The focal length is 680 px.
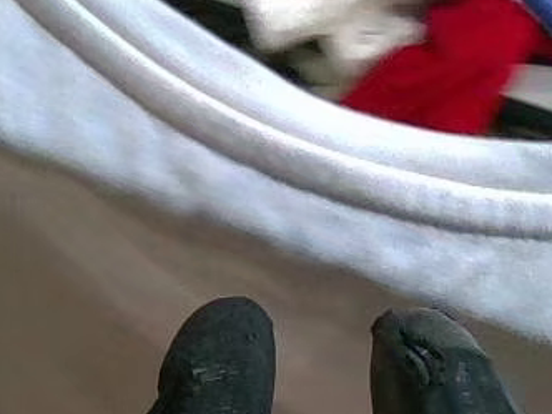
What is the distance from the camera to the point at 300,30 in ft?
2.359

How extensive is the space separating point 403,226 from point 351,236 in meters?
0.012

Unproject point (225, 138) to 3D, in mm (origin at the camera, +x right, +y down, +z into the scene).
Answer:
(-11, -15, 151)

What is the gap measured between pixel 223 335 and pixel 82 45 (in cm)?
10.0

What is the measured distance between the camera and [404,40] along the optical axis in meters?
0.695

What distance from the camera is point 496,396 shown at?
70mm

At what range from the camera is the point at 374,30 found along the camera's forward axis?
689 millimetres

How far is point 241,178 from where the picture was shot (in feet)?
0.492

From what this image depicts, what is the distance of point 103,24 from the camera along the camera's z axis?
0.513 ft

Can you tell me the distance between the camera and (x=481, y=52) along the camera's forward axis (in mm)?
654

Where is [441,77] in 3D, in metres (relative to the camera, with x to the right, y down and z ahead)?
(0.155, -0.120, 0.653)

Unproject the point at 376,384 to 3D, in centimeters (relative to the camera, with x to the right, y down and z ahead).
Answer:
(1.3, 2.3, 8.6)

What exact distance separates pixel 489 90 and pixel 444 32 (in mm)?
75

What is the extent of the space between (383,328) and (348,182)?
0.065 m

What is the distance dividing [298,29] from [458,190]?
0.599 metres

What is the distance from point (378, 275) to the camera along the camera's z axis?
14.7cm

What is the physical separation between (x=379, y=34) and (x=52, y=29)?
0.570 m

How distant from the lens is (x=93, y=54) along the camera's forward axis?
0.156 meters
